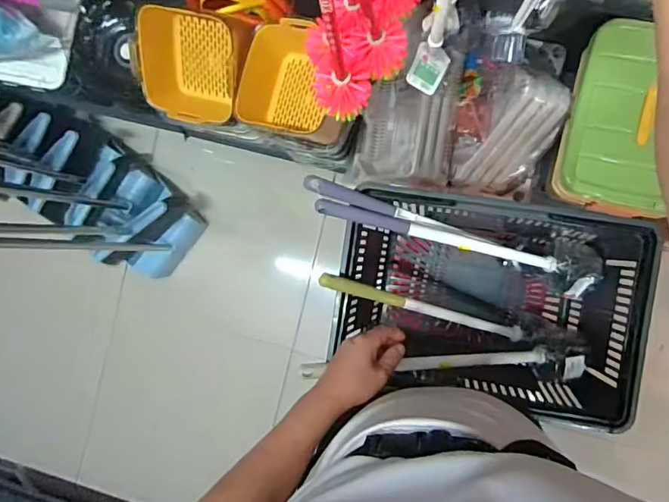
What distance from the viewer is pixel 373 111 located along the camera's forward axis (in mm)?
1199

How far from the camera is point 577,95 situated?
99.4cm

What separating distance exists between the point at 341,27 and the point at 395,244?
0.44 metres

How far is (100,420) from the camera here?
1798 mm

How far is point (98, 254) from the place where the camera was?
1.47 metres

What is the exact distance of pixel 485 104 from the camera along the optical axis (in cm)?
115.8

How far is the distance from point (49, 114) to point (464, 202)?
134.2 centimetres

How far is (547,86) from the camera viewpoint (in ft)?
3.13

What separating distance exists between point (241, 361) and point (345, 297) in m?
1.53

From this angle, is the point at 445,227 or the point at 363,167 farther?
the point at 363,167

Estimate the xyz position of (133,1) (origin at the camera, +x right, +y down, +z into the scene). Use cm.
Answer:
(-48.9, -61.3, 122.2)

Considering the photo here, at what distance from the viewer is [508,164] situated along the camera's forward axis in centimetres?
108.8

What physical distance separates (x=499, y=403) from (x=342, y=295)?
33.9cm

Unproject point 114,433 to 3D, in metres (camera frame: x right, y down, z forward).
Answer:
(-0.817, 0.681, 1.869)

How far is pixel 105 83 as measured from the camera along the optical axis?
1.34 m

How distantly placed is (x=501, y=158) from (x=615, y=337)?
0.47 meters

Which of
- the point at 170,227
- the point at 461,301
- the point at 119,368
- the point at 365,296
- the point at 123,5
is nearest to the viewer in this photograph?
the point at 365,296

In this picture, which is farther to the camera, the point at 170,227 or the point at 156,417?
the point at 156,417

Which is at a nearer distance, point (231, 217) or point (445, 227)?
point (445, 227)

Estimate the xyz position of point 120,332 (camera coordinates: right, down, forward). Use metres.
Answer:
(-0.768, 0.294, 1.806)

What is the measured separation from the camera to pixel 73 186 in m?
1.54

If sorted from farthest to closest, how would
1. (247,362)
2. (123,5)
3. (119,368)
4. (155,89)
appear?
(247,362) > (119,368) > (123,5) > (155,89)

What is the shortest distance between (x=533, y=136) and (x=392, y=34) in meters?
0.46
